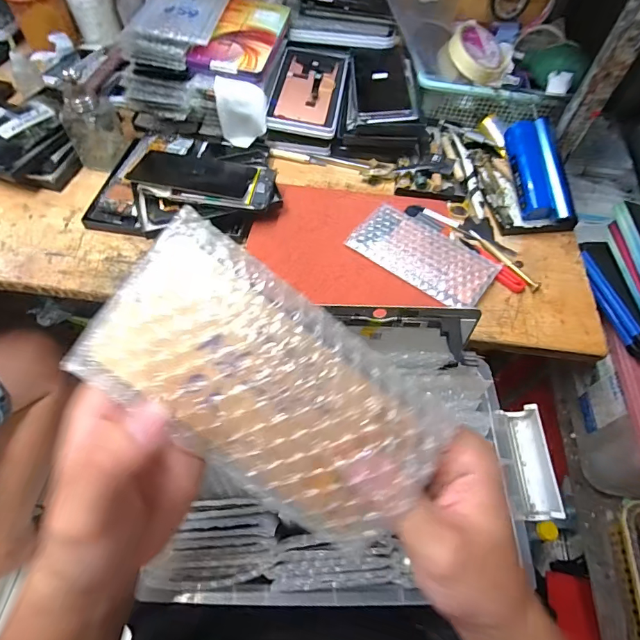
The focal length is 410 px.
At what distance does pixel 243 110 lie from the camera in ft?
1.740

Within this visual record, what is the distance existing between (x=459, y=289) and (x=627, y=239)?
22.2cm

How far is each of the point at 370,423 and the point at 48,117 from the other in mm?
625

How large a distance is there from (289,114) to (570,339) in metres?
0.450

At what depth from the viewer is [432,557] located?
0.191 metres

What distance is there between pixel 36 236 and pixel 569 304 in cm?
64.5

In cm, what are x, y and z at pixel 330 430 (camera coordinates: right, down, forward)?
(0.5, 5.2, 19.2)

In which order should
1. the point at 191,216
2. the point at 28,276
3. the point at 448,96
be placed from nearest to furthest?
1. the point at 191,216
2. the point at 28,276
3. the point at 448,96

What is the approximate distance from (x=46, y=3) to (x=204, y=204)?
50.0 cm

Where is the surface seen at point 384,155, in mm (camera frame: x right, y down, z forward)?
(93, -238, 592)

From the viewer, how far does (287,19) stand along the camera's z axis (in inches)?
22.69

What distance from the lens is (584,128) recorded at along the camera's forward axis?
52.2 centimetres

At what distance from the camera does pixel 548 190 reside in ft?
1.724

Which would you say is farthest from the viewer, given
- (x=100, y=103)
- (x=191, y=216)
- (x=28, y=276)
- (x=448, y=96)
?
(x=448, y=96)

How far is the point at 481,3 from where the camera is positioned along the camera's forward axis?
2.049ft

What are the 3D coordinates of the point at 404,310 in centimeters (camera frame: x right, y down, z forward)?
(6.9, -0.8, 33.2)

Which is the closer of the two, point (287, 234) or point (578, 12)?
point (287, 234)

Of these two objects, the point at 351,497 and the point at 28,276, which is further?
the point at 28,276

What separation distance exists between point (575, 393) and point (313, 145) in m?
0.516

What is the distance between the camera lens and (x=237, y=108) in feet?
1.737

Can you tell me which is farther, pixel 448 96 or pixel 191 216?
pixel 448 96

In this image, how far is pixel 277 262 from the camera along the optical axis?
492mm

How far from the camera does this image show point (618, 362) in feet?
1.571
